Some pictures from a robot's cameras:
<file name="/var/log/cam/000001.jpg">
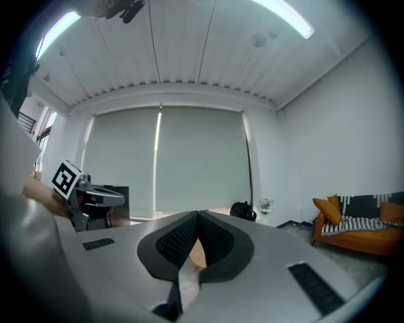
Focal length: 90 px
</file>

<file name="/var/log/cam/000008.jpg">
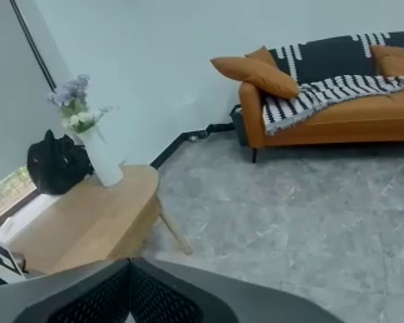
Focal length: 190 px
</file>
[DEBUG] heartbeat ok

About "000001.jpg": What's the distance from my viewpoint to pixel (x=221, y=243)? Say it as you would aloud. Seven centimetres
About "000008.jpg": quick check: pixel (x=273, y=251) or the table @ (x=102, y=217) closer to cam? The table @ (x=102, y=217)
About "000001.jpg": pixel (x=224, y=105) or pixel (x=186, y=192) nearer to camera Pixel (x=186, y=192)
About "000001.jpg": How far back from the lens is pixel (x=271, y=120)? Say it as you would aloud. One hundred seventy-three centimetres
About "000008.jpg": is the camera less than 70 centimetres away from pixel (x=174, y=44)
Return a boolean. False
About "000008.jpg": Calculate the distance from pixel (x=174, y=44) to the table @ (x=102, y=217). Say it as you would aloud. One hundred sixty-seven centimetres
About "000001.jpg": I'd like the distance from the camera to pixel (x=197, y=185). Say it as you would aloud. One hundred fifty centimetres
